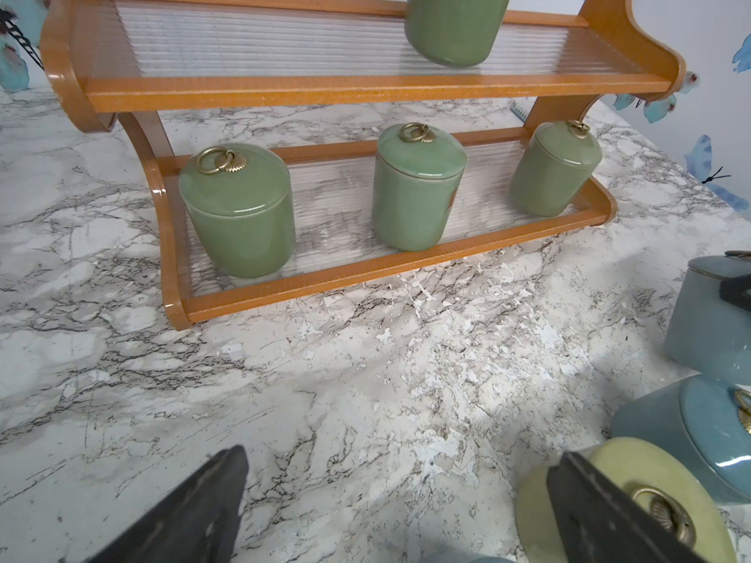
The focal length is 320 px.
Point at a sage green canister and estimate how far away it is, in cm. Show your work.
Position in the image: (453, 22)
Edges: (404, 26), (499, 26)
Apparent span = 499 - 404 = 95 px
Real span: about 7.1 cm
Depth = focal length * real span / apparent span = 320 * 7.1 / 95 = 23.9 cm
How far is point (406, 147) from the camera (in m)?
0.27
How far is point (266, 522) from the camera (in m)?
0.21
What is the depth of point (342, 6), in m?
0.28
